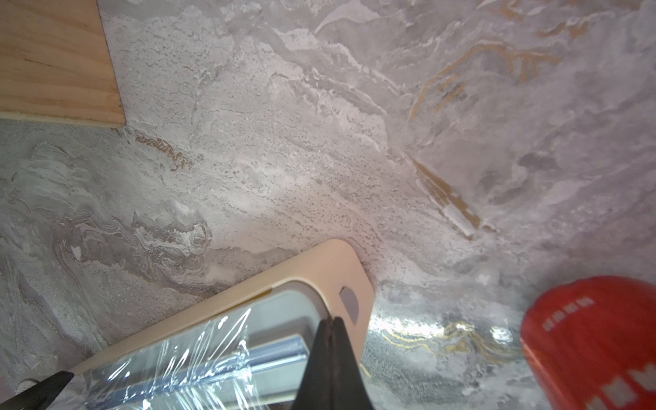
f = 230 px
[INFO] distance from camera to point x=397, y=317: 15.0 cm
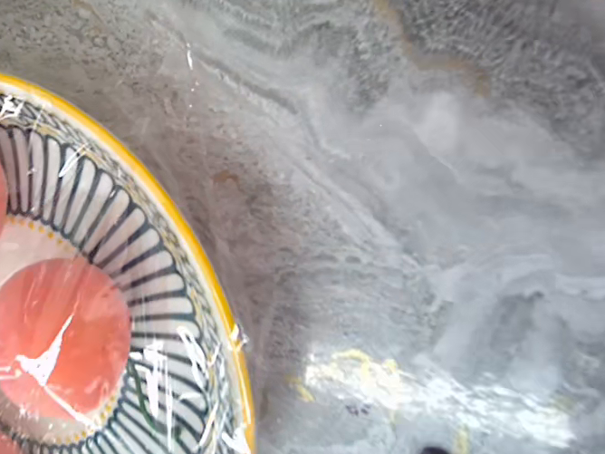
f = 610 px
[INFO] distance from camera to point x=290, y=24: 19.2 cm
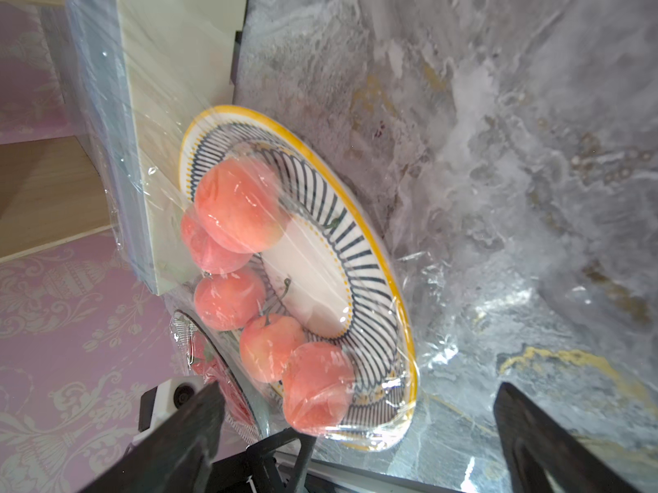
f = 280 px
[INFO] distance from camera to point x=370, y=170: 13.0 cm
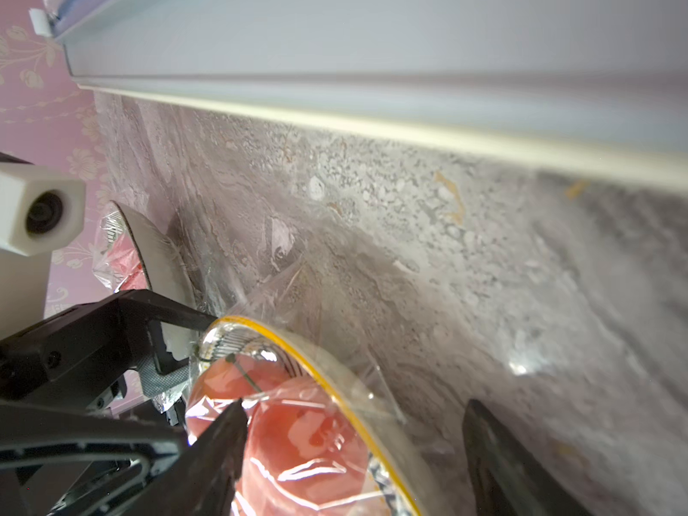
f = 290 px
[INFO] distance from camera to point x=330, y=499: 9.2 cm
